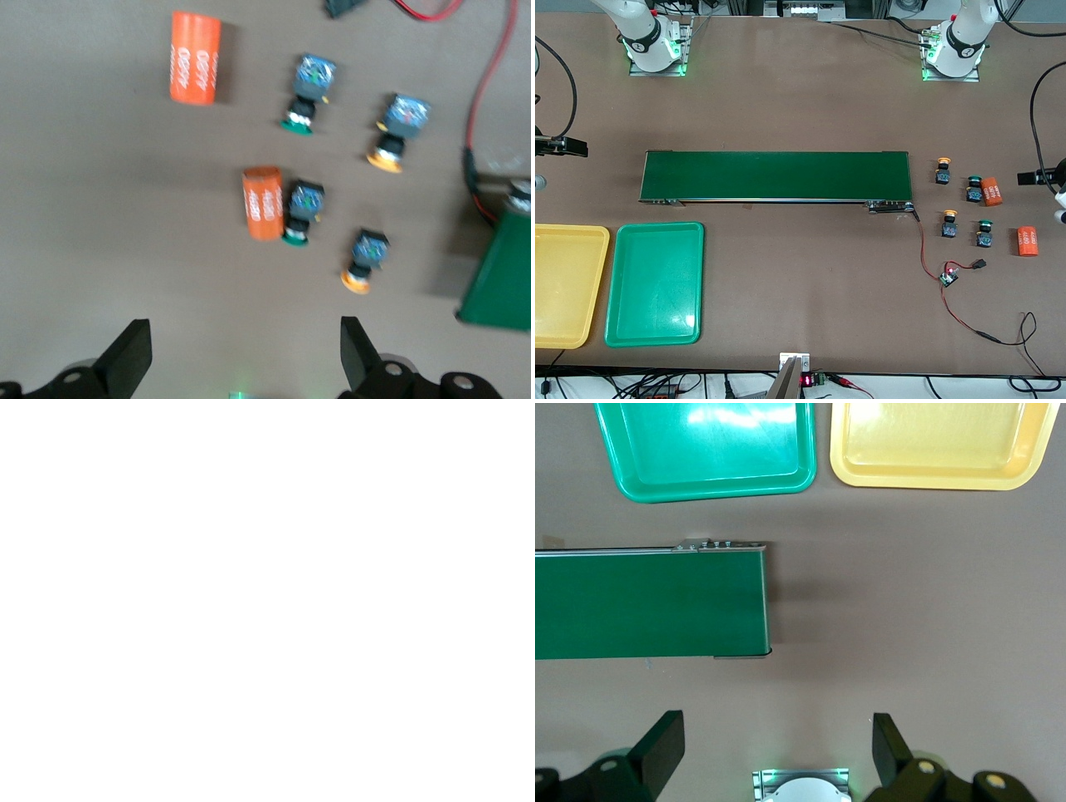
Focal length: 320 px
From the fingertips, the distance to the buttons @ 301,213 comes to 23.5 cm.
